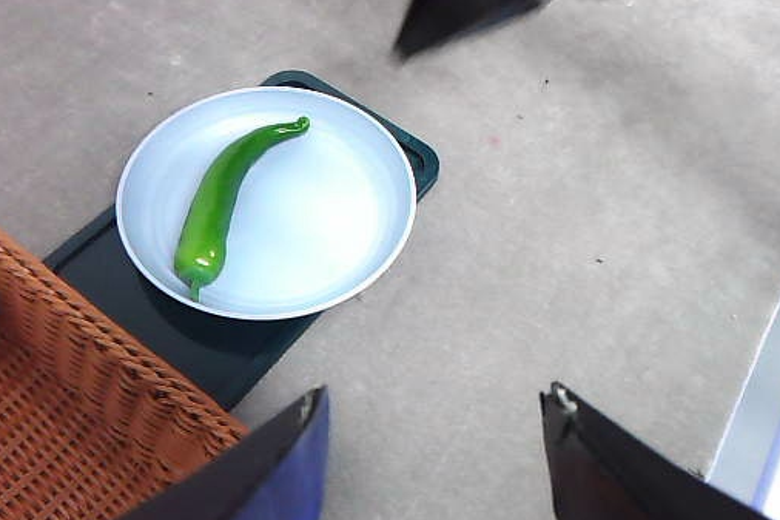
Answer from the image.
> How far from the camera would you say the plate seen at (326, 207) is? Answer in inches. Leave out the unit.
20.1
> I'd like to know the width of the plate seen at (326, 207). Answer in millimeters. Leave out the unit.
201
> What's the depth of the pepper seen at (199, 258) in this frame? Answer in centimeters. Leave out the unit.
45.2
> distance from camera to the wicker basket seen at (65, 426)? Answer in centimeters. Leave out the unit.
40.3
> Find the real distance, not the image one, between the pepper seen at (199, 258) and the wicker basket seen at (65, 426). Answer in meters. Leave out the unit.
0.124
